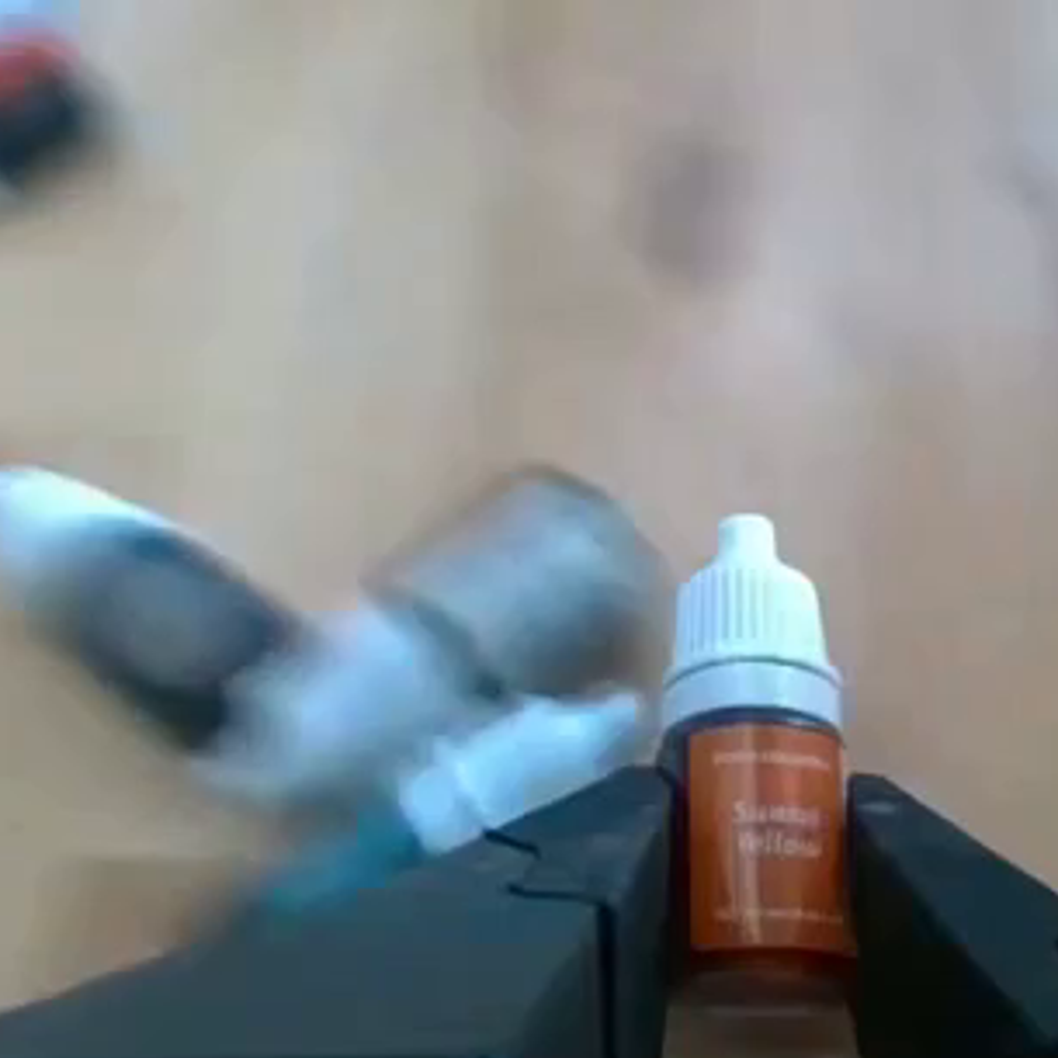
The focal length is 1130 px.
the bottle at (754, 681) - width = 1.6cm
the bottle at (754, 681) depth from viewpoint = 10.3cm
